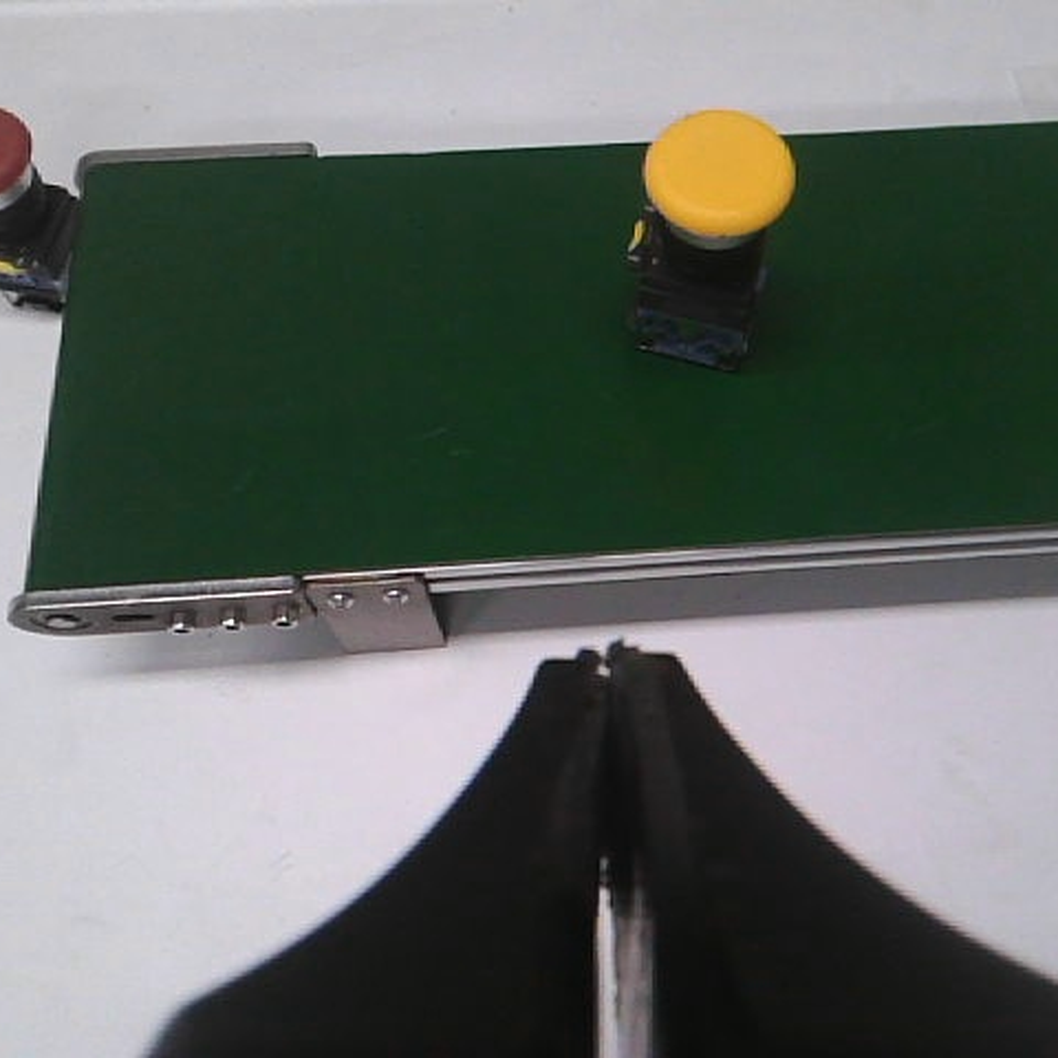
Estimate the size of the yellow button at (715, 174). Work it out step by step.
Real span: about 3.8 cm
Edges: (644, 174), (794, 174)
Span in pixels = 794 - 644 = 150 px
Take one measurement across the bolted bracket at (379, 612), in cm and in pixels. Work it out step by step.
Real span: about 3.5 cm
Edges: (318, 612), (435, 612)
Span in pixels = 435 - 318 = 117 px
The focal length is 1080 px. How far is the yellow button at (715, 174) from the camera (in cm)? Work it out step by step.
Depth = focal length * real span / span in pixels = 1080 * 3.8 / 150 = 27.4 cm
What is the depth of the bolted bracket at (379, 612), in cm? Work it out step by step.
Depth = focal length * real span / span in pixels = 1080 * 3.5 / 117 = 32.3 cm
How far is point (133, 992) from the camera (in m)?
0.322
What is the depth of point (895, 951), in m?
0.063
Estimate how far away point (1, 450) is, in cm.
39.3
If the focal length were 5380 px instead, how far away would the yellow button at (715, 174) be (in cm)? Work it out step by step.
Depth = focal length * real span / span in pixels = 5380 * 3.8 / 150 = 136.3 cm
